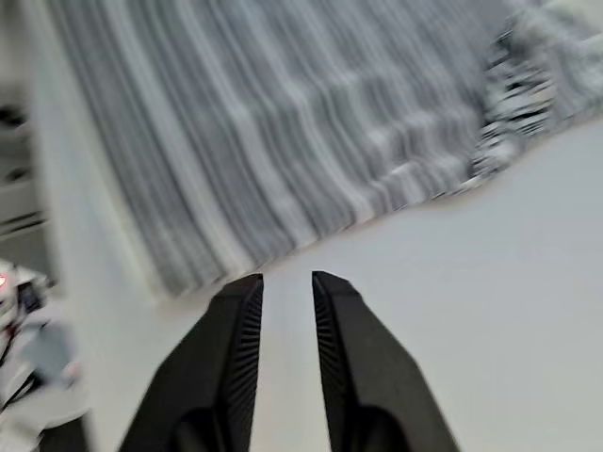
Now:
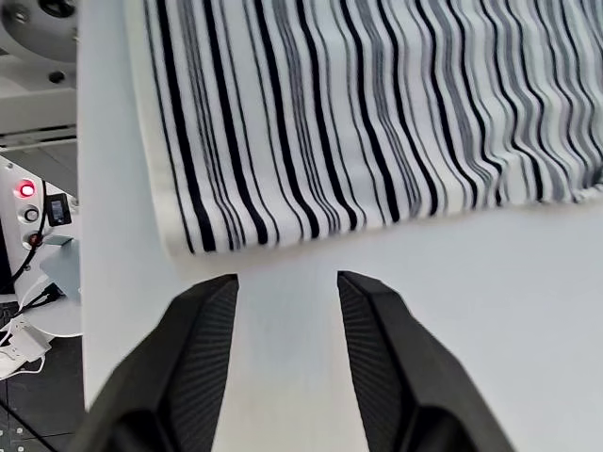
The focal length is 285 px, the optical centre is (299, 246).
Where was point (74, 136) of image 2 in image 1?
[40, 221]
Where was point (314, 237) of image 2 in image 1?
[265, 262]
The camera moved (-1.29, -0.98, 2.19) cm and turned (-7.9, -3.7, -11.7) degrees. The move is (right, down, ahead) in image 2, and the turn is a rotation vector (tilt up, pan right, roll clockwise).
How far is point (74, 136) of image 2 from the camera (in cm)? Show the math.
Match in image 1: (40, 221)
Lens distortion: small
Without the rotation = (40, 221) rotated by (7.9, 3.7, 11.7) degrees = (78, 134)
Disparity in x = 78 - 74 = 4 px, too small to triangulate
Depth ≈ 23.0 cm
